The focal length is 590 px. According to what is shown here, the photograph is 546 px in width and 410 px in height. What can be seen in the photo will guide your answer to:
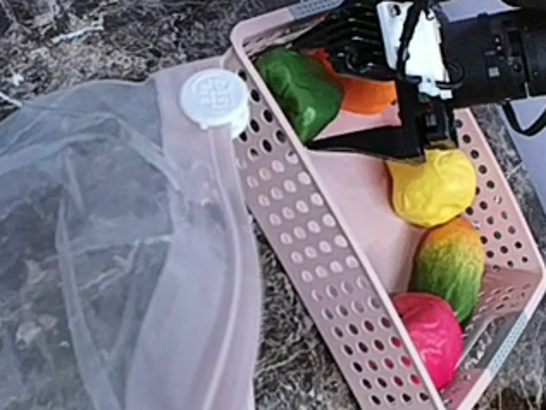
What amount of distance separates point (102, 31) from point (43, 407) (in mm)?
256

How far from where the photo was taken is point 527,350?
23.45 inches

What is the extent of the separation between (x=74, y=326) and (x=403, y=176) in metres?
0.291

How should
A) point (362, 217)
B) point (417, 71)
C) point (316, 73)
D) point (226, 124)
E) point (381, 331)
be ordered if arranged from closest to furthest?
point (226, 124) < point (417, 71) < point (381, 331) < point (316, 73) < point (362, 217)

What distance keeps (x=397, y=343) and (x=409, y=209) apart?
150mm

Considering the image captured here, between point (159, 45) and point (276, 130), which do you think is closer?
point (276, 130)

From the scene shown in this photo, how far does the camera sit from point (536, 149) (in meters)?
0.754

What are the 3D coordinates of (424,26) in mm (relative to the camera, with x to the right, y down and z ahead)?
(93, -105, 336)

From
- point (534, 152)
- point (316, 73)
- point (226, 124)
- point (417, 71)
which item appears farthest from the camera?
point (534, 152)

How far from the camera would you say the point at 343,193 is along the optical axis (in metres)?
0.477

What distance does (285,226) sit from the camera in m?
0.390

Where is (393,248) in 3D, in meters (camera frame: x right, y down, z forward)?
(0.103, 0.036, 0.495)

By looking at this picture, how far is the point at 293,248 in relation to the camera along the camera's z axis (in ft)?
1.291

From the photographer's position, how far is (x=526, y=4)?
0.311 m

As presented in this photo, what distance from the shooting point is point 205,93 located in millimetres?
129

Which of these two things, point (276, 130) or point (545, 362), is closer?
point (276, 130)

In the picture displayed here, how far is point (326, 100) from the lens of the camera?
40.4 cm

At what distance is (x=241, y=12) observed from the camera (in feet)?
1.579

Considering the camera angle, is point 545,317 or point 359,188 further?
point 545,317

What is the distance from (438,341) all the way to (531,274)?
0.524 ft

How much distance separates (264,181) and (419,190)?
154 millimetres

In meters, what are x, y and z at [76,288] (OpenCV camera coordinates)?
(-0.109, 0.047, 0.315)

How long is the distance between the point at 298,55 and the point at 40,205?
0.663 ft
